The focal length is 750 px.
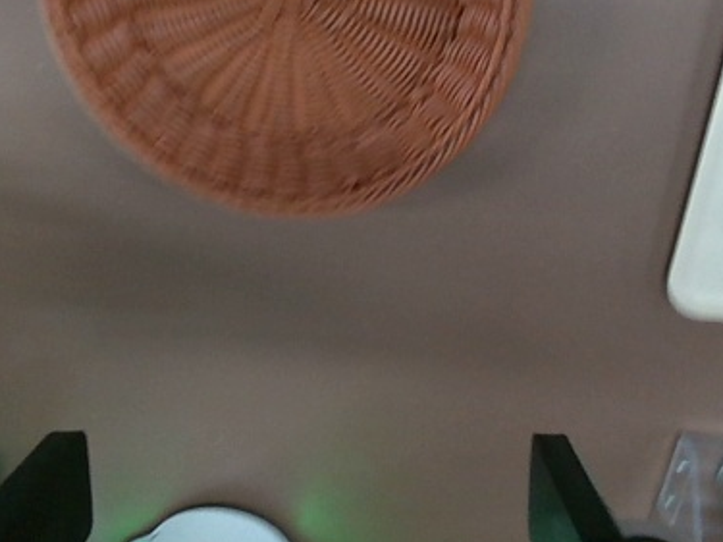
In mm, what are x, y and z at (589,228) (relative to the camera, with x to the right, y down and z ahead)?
(170, -32, 555)

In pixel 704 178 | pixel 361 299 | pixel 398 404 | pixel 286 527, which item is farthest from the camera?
pixel 286 527

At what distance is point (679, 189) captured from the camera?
53.4cm

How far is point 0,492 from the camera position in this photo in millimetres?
128

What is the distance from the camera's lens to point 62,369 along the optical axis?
659 mm

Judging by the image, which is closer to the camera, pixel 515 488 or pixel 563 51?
pixel 563 51

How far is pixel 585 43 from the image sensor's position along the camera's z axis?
48.4 centimetres

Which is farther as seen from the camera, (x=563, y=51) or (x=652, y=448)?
(x=652, y=448)

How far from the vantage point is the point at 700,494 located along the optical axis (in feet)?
2.232

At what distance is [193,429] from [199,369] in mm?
68

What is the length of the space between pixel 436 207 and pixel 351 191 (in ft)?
0.277

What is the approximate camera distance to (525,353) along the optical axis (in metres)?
0.618

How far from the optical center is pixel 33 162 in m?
0.558

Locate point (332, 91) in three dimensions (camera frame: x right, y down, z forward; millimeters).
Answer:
(-19, -122, 498)

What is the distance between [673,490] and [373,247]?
0.360 metres

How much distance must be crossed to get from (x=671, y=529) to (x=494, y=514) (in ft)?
0.528

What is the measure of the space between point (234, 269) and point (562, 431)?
1.030 ft

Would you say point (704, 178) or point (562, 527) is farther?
point (704, 178)

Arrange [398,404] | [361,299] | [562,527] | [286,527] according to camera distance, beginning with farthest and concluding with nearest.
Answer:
[286,527] → [398,404] → [361,299] → [562,527]

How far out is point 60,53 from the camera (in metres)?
0.456

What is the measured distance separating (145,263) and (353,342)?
179 millimetres

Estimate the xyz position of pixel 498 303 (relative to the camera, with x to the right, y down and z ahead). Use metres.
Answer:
(0.108, 0.025, 0.595)

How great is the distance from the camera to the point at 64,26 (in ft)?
1.464
